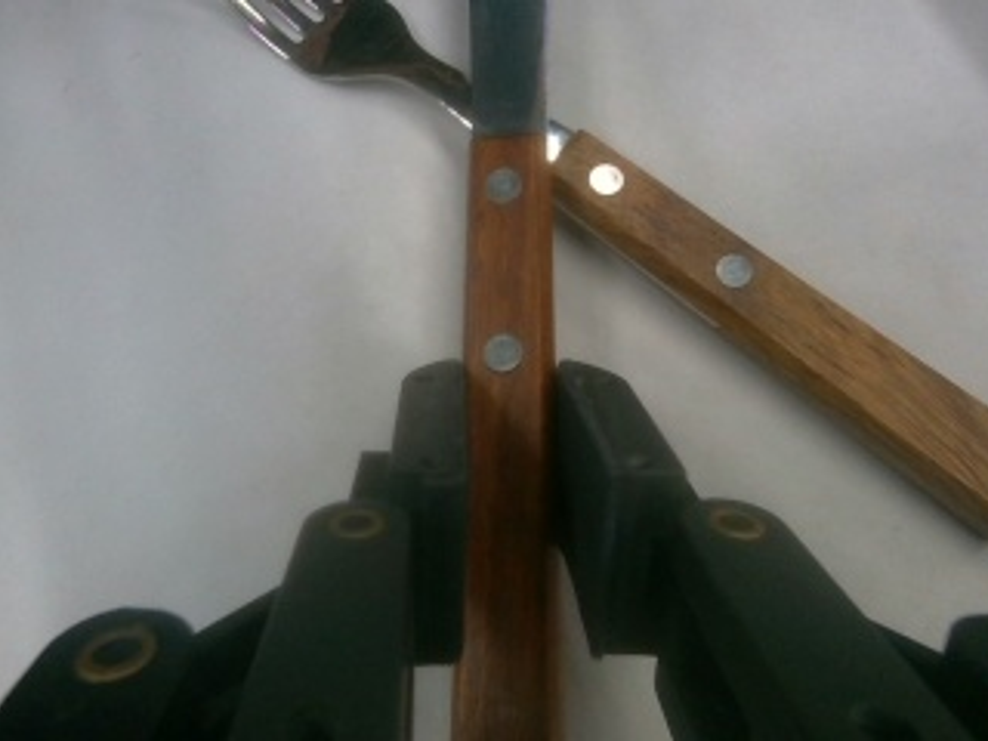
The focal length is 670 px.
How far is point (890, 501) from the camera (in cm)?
11.2
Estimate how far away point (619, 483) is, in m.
0.070
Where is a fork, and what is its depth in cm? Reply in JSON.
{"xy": [977, 461], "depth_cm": 10.3}
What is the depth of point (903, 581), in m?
0.109
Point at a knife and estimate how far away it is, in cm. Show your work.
Pixel: (507, 677)
Opposite edges: (467, 370), (551, 370)
Apparent size = 551 − 467 = 84 px
Real size ≈ 1.1 cm
Depth = focal length × real size ÷ apparent size = 670 × 1.1 ÷ 84 = 8.8 cm
